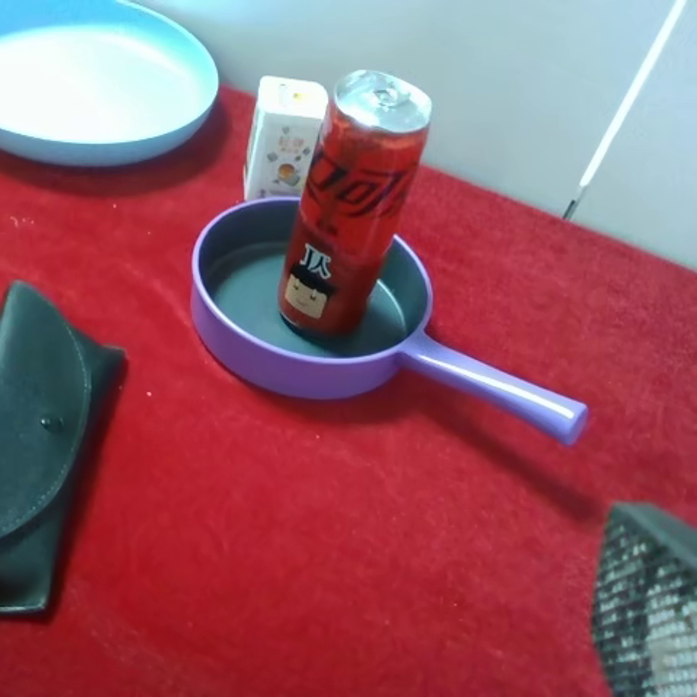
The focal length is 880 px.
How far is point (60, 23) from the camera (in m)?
0.73
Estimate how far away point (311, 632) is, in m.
0.41
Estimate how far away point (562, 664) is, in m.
0.42
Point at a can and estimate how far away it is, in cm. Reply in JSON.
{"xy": [352, 205], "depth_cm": 45.2}
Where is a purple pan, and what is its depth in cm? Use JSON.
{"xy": [312, 371], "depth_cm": 48.0}
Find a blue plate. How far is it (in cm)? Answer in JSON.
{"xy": [68, 82], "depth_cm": 68.3}
